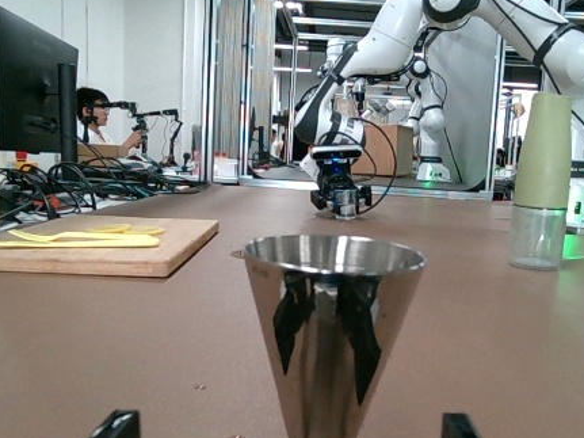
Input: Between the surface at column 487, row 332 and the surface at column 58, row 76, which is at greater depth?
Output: I'd go with the surface at column 58, row 76.
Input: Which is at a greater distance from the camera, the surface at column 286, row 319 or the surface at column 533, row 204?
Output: The surface at column 533, row 204 is farther.
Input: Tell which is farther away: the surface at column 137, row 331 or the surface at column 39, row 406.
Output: The surface at column 137, row 331 is deeper.
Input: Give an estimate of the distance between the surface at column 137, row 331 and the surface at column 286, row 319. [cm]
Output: Roughly 30.3 centimetres.
